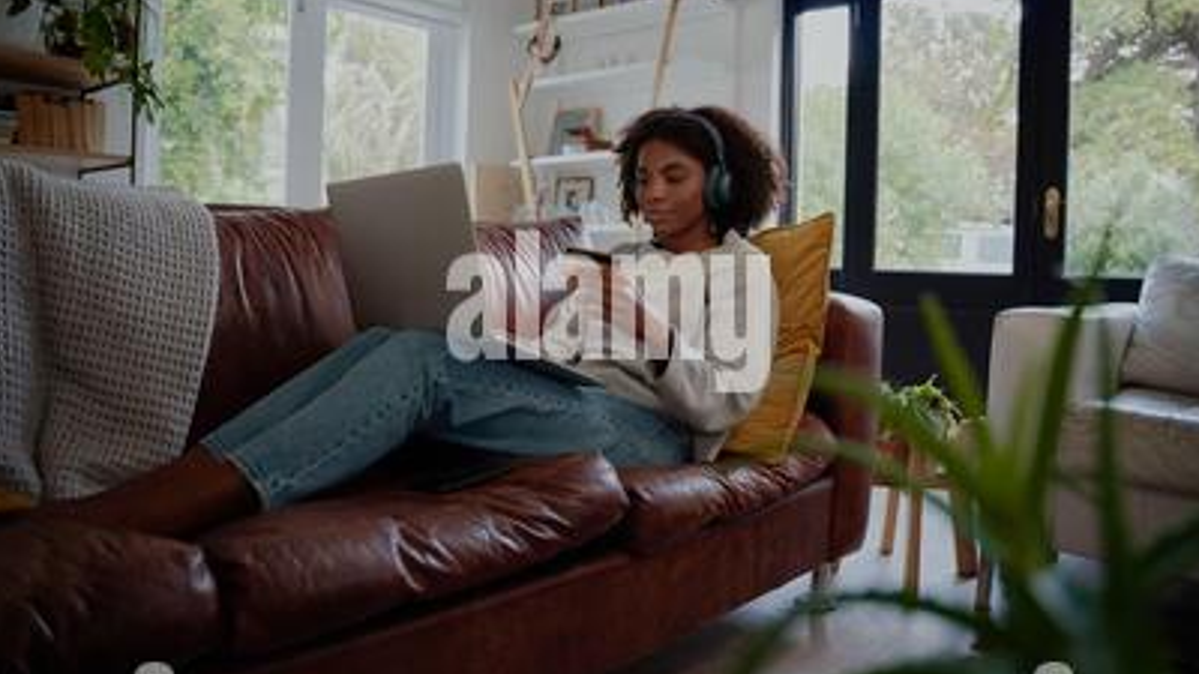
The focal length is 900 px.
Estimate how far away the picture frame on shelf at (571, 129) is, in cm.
443.0
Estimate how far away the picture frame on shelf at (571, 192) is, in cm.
439.5
